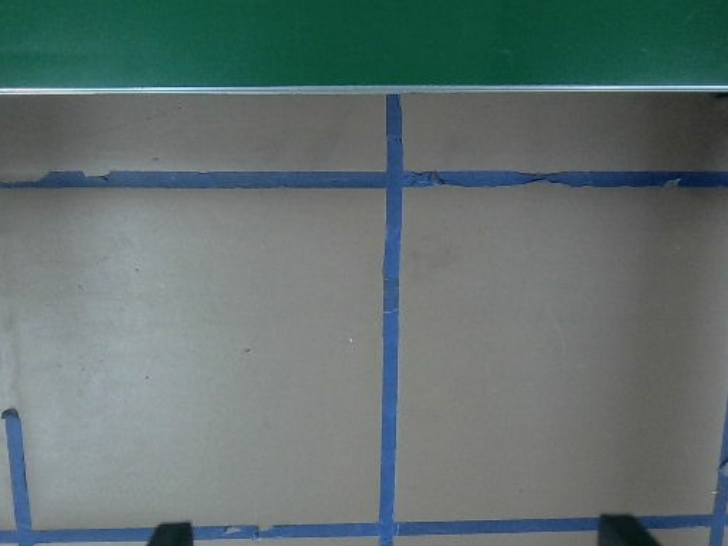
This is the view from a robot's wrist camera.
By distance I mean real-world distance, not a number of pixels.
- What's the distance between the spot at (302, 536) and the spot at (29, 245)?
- Straight-line distance, the spot at (302, 536) to the spot at (29, 245): 10.4 in.
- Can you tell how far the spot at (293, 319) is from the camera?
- From the lens, the spot at (293, 319) is about 16.9 in away.
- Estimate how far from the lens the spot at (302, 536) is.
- Seen from the camera, the spot at (302, 536) lies at a depth of 17.9 in.
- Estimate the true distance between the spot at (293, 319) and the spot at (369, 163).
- The actual distance between the spot at (293, 319) and the spot at (369, 163) is close to 4.3 in.
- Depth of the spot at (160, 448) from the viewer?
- Seen from the camera, the spot at (160, 448) lies at a depth of 17.2 in.
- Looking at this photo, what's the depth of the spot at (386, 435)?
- From where the picture was taken, the spot at (386, 435) is about 17.6 in away.
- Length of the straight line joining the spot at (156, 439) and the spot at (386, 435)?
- The estimated distance from the spot at (386, 435) to the spot at (156, 439) is 6.1 in.
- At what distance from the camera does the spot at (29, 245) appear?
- The range from the camera to the spot at (29, 245) is 16.1 in.
